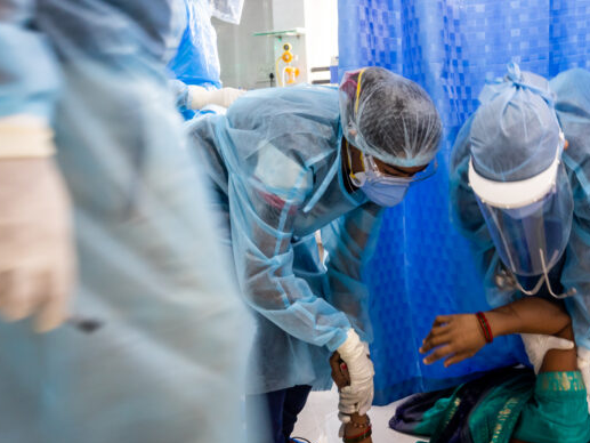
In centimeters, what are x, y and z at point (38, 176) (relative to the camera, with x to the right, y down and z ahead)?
(-20, -3, 61)

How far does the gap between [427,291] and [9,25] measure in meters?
1.66

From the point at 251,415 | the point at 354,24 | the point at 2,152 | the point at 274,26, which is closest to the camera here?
the point at 2,152

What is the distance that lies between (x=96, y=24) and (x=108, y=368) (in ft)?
0.96

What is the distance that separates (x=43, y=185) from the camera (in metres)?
0.61

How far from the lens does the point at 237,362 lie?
70 cm

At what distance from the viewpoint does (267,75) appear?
5.77m

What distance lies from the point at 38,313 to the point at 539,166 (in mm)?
1129

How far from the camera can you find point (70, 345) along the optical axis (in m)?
0.63

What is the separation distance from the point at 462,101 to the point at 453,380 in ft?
2.61

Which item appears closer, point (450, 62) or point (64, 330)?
point (64, 330)

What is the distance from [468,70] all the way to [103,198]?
1514mm

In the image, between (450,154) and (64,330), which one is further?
(450,154)

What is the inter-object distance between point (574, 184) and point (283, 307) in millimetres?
674

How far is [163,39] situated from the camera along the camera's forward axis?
0.75 meters

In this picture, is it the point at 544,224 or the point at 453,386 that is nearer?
the point at 544,224

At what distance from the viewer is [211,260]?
2.30 ft

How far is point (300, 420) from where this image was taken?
2353 millimetres

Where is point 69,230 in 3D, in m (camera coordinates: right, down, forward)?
(-0.18, 0.01, 0.64)

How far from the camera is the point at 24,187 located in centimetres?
60

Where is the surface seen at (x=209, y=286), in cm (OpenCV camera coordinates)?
(-8, 6, 68)

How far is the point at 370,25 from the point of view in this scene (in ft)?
6.55

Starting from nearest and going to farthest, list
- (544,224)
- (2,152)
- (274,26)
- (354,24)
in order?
(2,152) < (544,224) < (354,24) < (274,26)
